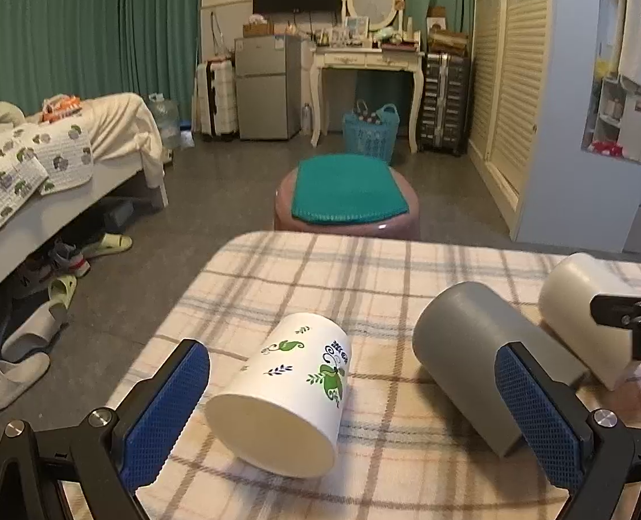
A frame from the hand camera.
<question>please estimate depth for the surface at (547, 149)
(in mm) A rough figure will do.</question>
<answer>1067 millimetres</answer>
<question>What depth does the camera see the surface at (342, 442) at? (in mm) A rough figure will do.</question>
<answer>192 millimetres</answer>
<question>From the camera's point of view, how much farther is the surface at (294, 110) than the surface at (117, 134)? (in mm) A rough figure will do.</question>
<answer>1328 millimetres</answer>
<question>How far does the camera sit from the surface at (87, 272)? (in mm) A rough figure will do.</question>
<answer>1196 millimetres</answer>
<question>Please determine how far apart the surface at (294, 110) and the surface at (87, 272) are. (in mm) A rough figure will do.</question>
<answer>1939 millimetres</answer>
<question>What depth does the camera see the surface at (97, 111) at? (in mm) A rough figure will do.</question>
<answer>1105 millimetres</answer>
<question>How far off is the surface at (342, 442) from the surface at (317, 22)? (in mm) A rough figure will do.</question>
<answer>2832 millimetres</answer>
